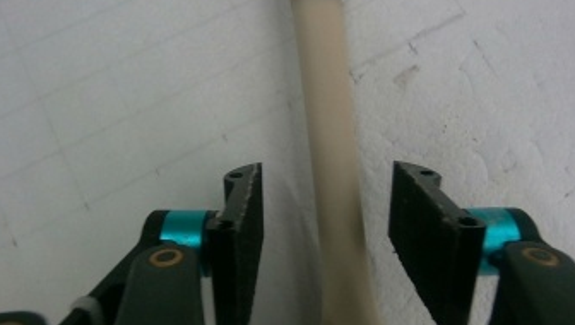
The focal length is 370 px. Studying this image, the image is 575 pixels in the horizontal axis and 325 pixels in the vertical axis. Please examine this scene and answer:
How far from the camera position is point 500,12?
0.428ft

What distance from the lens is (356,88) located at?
0.12m

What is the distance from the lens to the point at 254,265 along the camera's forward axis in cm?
8.2

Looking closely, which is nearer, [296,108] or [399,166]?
[399,166]

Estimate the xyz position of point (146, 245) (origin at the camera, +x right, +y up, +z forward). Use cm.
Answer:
(-2.9, -1.7, 7.5)

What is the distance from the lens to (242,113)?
0.401 ft

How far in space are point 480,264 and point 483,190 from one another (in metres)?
0.06

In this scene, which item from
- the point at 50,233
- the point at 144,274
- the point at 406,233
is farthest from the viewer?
the point at 50,233

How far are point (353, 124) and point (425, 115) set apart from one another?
0.02 meters

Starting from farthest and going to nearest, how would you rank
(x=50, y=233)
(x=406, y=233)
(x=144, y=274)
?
(x=50, y=233) > (x=406, y=233) > (x=144, y=274)

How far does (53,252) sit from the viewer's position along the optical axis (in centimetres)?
11.2

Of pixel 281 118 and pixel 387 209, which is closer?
pixel 387 209

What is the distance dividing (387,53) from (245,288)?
3.61 inches

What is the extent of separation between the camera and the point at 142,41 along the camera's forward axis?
0.13 m

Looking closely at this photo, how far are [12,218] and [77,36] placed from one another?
0.209 ft

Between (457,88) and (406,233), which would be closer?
(406,233)

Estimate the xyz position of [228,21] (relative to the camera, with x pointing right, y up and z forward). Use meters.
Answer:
(-0.020, 0.048, 0.128)

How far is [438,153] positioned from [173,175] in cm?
8.5

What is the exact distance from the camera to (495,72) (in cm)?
12.5

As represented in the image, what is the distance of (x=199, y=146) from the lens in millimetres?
121

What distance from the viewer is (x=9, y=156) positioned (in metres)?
0.12

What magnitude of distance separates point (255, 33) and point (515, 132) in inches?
3.61

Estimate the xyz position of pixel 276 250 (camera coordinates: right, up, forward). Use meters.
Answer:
(-0.003, -0.027, 0.115)
